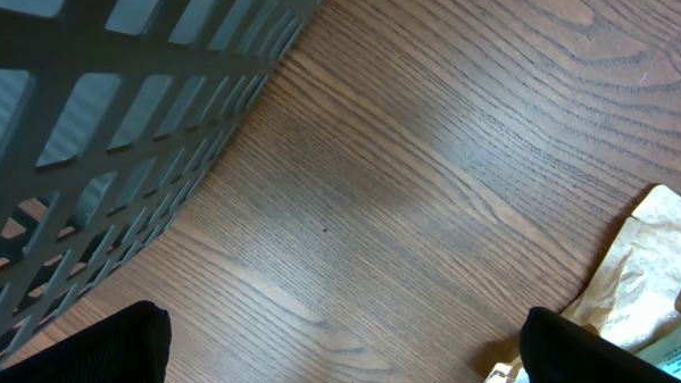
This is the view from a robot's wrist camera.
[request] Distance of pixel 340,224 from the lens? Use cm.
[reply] 28.2
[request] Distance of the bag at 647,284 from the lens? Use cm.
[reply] 25.3
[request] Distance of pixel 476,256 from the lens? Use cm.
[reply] 27.2
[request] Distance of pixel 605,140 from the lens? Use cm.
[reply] 24.0
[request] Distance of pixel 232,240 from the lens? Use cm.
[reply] 30.0
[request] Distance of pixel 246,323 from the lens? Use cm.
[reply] 31.7
